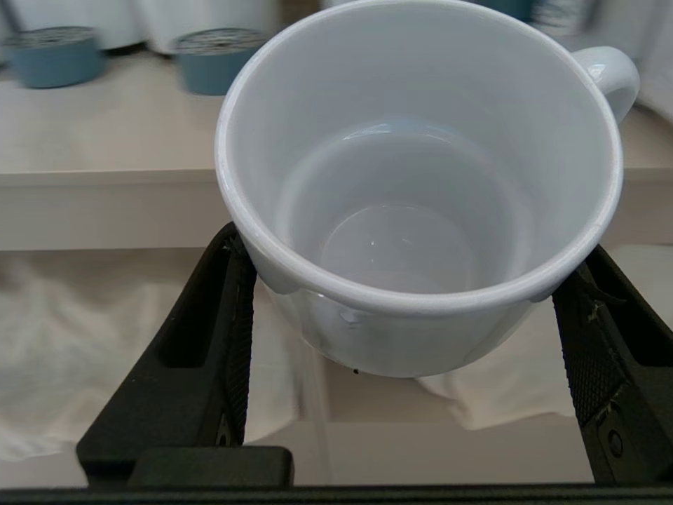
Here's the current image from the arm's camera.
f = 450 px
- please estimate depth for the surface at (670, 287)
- 62.6 cm.
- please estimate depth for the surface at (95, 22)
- 68.5 cm.
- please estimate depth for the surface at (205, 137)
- 49.6 cm.
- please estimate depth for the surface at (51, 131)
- 52.6 cm.
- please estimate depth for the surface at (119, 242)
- 51.7 cm.
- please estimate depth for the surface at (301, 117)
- 12.0 cm.
